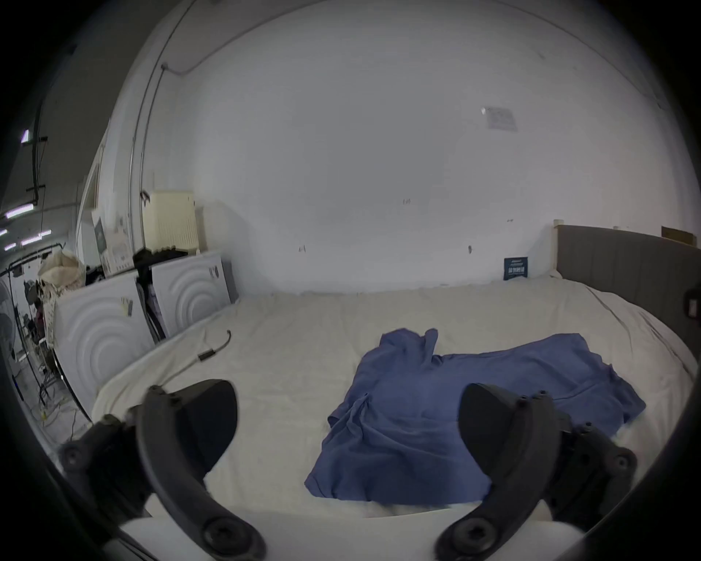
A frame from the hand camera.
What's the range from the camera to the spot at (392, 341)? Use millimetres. 521
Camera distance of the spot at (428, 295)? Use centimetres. 90
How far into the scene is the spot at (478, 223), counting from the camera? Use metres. 0.98
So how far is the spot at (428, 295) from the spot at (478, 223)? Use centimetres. 53
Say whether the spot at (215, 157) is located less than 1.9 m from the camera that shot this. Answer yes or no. yes
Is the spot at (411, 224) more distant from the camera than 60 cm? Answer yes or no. yes
